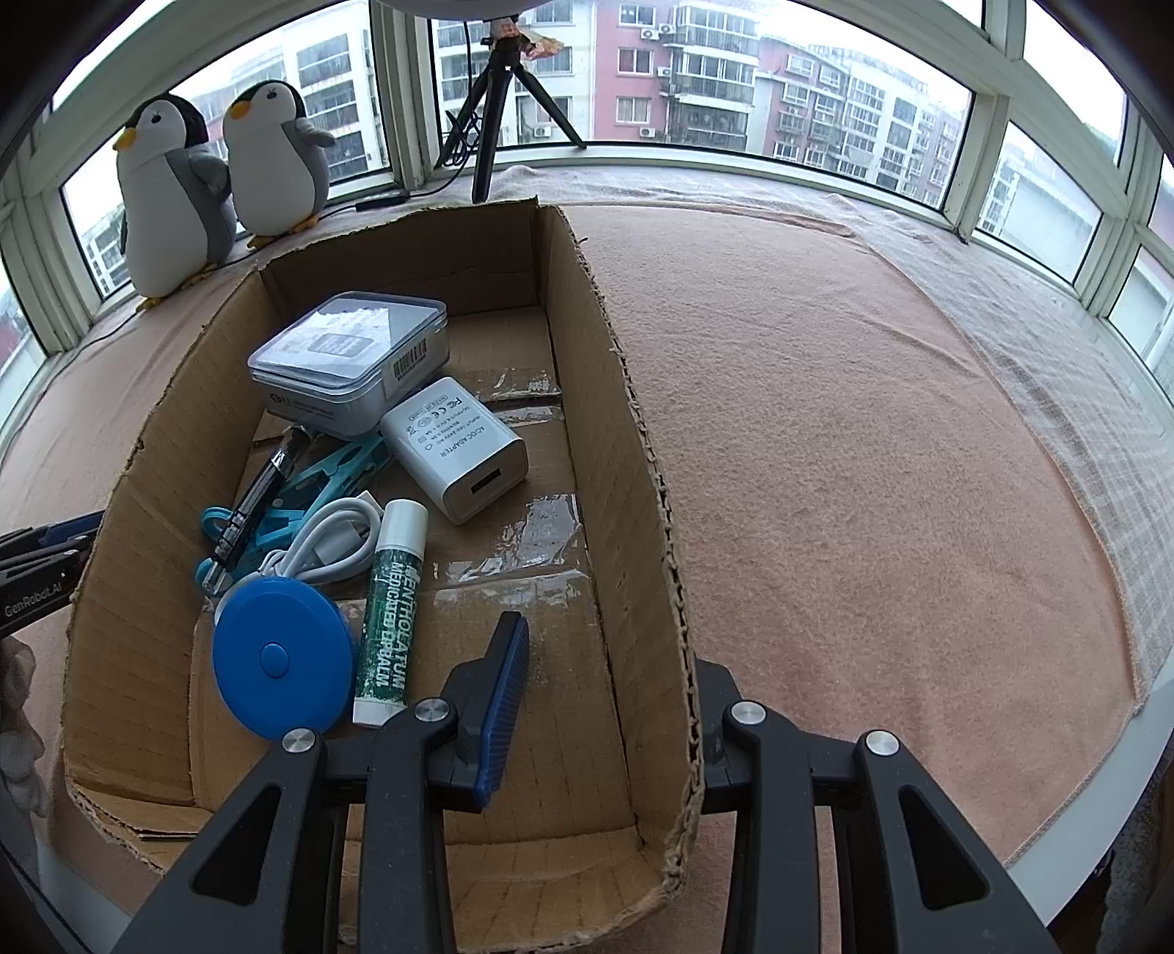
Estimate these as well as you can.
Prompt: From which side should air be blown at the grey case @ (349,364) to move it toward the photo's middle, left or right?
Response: Left

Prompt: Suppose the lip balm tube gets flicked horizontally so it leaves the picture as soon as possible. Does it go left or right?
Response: Left

